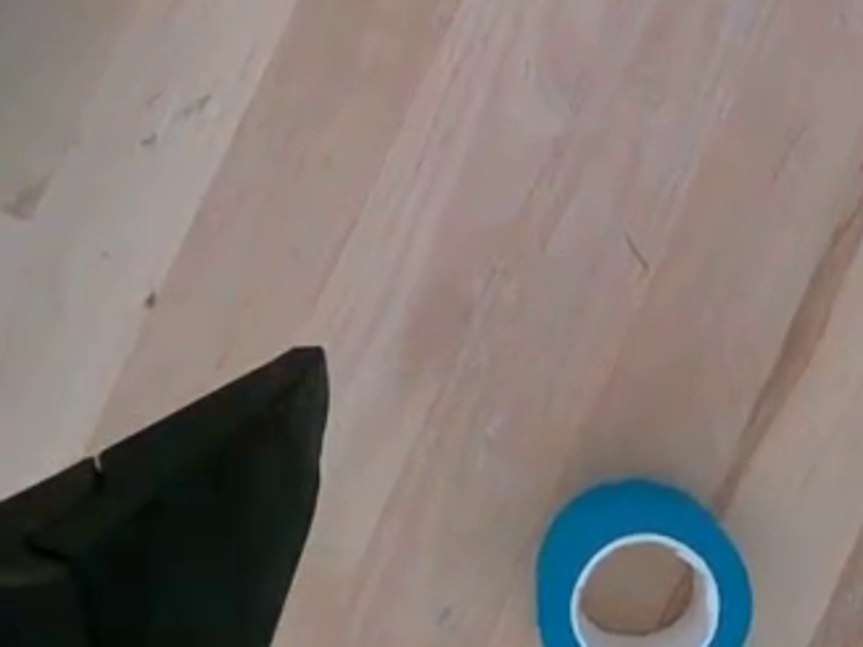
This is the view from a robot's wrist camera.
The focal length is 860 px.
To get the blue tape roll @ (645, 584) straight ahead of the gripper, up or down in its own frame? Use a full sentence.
In the tool frame, pointing straight at the blue tape roll @ (645, 584) requires the gripper to move down.
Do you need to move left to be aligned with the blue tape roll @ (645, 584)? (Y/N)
N
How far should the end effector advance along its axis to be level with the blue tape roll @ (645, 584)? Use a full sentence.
The approach-axis offset between the TCP and the blue tape roll @ (645, 584) is 11.4 cm.
